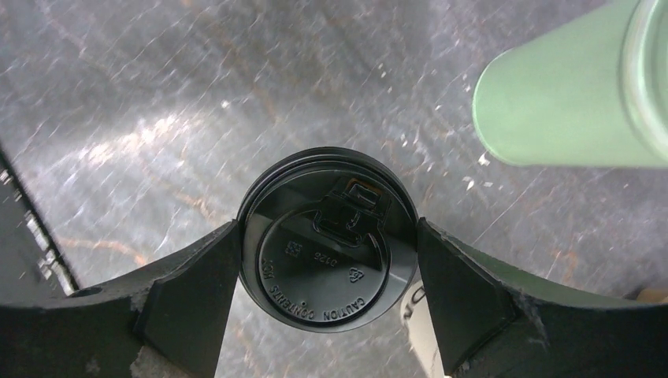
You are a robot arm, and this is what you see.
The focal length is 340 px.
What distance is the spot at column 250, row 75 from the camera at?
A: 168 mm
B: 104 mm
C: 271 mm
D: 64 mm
C
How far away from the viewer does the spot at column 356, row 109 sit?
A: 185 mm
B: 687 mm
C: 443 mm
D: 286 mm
D
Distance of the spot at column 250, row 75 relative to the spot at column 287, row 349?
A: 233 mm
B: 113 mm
A
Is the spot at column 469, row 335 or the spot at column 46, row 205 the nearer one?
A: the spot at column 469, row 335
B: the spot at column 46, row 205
A
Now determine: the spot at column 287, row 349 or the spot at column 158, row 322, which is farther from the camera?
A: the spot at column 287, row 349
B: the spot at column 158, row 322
A
